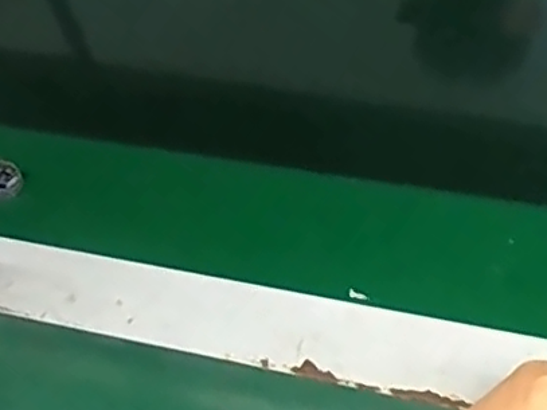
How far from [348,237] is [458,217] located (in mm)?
82

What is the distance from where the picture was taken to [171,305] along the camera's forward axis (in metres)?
0.46

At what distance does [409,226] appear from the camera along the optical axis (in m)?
0.49

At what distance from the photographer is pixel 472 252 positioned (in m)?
0.47

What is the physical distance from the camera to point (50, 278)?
19.14 inches

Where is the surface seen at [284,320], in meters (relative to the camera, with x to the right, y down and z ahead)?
(0.007, 0.065, 0.442)

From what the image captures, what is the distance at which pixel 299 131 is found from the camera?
111.4 cm

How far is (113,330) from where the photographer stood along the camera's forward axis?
46.2 centimetres

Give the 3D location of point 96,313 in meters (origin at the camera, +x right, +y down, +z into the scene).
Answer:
(-0.102, 0.063, 0.467)

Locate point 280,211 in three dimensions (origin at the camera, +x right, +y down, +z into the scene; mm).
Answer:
(6, 4, 544)

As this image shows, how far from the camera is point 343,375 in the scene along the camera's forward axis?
1.377 feet

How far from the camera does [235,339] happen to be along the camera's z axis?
440 millimetres

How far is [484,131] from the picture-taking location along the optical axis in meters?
0.86
